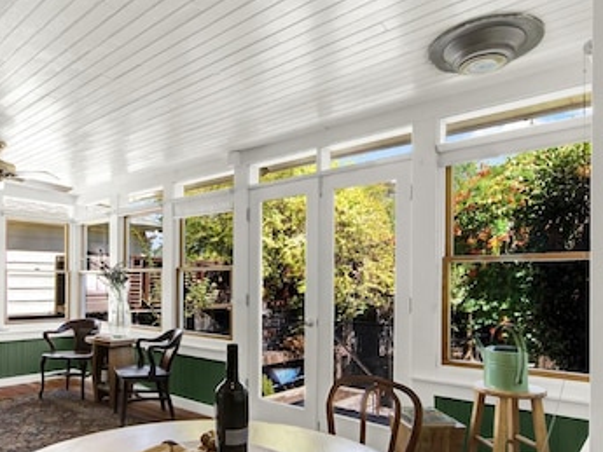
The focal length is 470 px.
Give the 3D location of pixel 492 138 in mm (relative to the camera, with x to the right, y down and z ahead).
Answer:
(1142, -511, 3173)

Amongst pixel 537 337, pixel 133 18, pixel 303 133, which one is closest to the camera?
pixel 133 18

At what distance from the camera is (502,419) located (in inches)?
98.6

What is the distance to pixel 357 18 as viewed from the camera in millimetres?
2388

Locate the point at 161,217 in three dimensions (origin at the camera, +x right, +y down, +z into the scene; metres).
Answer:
(-1.64, -0.09, 5.34)

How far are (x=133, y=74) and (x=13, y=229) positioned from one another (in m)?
4.07

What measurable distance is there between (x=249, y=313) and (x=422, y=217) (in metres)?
1.83

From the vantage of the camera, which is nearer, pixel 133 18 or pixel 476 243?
pixel 133 18

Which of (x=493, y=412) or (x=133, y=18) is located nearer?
(x=133, y=18)

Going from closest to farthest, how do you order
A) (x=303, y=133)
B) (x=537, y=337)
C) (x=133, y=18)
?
1. (x=133, y=18)
2. (x=537, y=337)
3. (x=303, y=133)

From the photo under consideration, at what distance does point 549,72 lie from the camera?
3.06 m

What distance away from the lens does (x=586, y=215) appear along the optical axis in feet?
9.55

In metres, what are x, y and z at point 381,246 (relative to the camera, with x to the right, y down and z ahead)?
(0.58, 0.18, 3.64)

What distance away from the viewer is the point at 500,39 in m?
2.54

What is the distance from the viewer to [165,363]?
4.23 meters

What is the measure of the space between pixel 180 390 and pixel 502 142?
3837 millimetres

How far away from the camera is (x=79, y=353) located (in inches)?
202

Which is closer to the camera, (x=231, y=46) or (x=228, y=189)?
(x=231, y=46)

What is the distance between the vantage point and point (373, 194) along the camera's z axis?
375 centimetres

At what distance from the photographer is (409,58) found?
2852 millimetres

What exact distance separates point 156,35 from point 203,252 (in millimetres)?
2801

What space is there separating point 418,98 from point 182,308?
3184mm

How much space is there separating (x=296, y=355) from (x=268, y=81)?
2.28 meters
